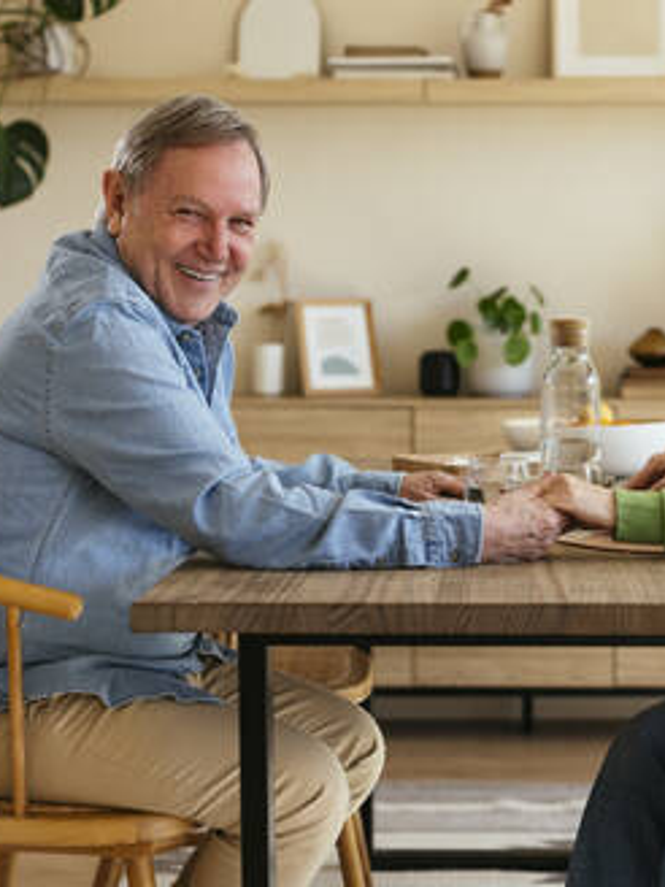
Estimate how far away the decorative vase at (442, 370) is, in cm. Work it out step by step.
Opposite edges: (439, 349), (439, 397)
Actual size: about 13.1 cm
Size in pixels = 397 - 349 = 48 px
Focal length: about 1570 px
Distance = focal length * actual size / size in pixels = 1570 * 13.1 / 48 = 428.5 cm
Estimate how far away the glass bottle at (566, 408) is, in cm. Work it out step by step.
Opposite edges: (573, 317), (568, 473)
Actual size: about 25.3 cm
Size in pixels = sqrt((573 - 568)^2 + (473 - 317)^2) = 156 px
Distance = focal length * actual size / size in pixels = 1570 * 25.3 / 156 = 254.6 cm
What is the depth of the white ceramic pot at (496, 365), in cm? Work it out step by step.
Opposite edges: (466, 369), (537, 369)
Actual size: about 19.5 cm
Size in pixels = 537 - 466 = 71 px
Distance = focal length * actual size / size in pixels = 1570 * 19.5 / 71 = 431.2 cm
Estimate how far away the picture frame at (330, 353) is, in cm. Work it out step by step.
Opposite edges: (334, 299), (334, 394)
Actual size: about 26.4 cm
Size in pixels = 394 - 299 = 95 px
Distance = focal length * actual size / size in pixels = 1570 * 26.4 / 95 = 436.3 cm
